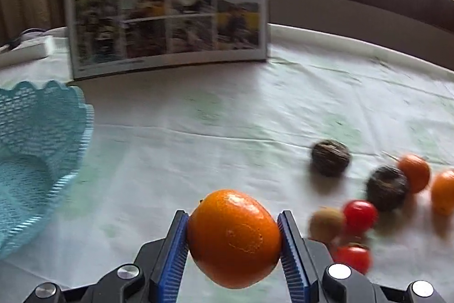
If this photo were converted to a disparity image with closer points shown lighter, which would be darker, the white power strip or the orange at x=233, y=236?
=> the white power strip
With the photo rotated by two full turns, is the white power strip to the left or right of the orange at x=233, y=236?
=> left
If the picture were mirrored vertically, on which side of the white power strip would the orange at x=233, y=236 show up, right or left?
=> right
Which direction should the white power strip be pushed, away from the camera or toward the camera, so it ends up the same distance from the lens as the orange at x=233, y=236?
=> toward the camera
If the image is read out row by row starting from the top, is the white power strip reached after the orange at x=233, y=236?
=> no
